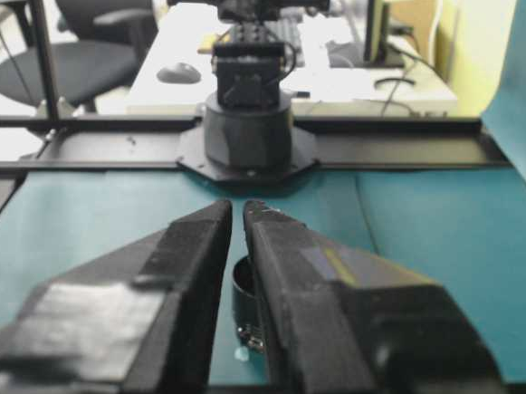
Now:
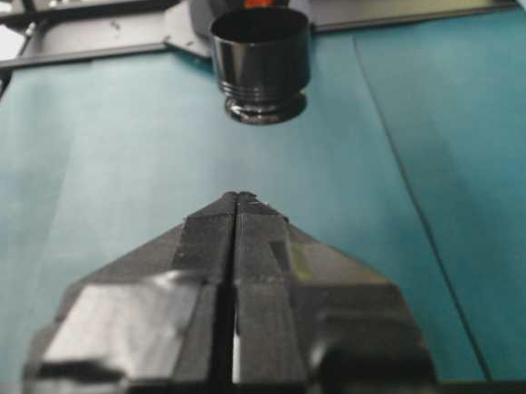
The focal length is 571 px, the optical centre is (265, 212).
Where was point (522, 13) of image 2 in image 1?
[514, 172]
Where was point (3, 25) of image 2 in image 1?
[24, 128]
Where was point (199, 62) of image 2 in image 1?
[208, 184]
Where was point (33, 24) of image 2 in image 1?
[53, 130]
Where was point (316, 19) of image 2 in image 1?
[321, 156]
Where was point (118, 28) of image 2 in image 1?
[134, 144]
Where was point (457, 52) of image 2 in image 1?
[451, 202]
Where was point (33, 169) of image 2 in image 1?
[35, 269]
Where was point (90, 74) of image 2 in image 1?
[102, 184]
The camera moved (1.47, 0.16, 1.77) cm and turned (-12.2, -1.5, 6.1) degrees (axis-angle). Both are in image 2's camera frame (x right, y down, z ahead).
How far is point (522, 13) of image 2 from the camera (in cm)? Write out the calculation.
In image 1: (514, 172)
Lens distortion: small
With the camera's turn undone = (514, 172) rotated by (12.2, 1.5, -6.1) degrees = (531, 16)
Disparity in x = 531 - 522 = 9 px, too small to triangulate
Estimated depth ~ 79.5 cm
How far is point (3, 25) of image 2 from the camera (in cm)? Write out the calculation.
In image 1: (24, 128)
Lens distortion: too large to triangulate
Estimated depth ~ 96.0 cm
